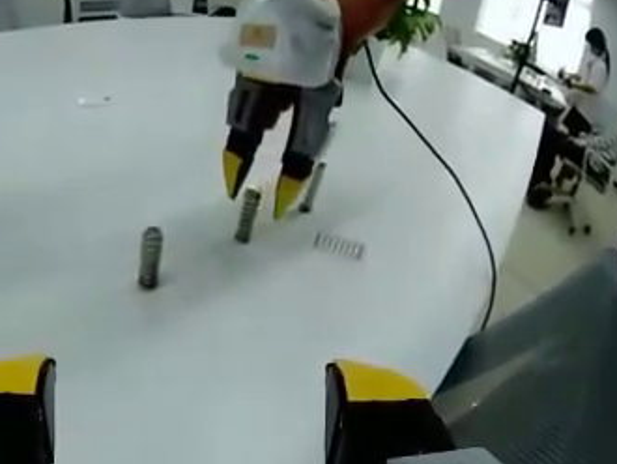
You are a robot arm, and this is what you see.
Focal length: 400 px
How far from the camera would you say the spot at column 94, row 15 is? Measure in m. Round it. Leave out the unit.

2.26

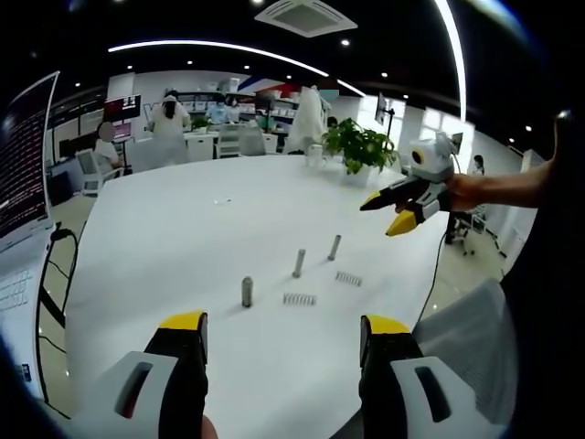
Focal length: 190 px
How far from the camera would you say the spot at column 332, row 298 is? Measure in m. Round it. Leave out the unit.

0.31

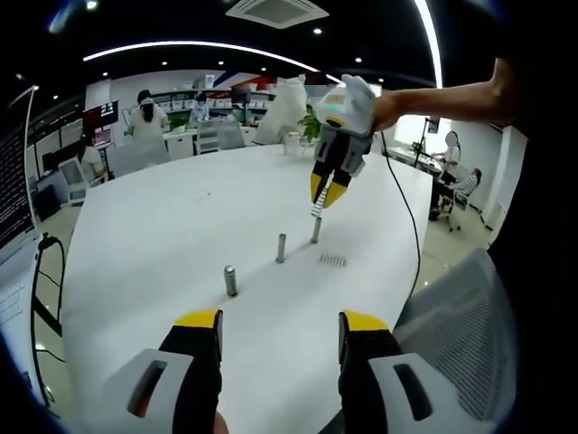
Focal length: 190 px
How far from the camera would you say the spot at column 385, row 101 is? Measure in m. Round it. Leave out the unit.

0.23

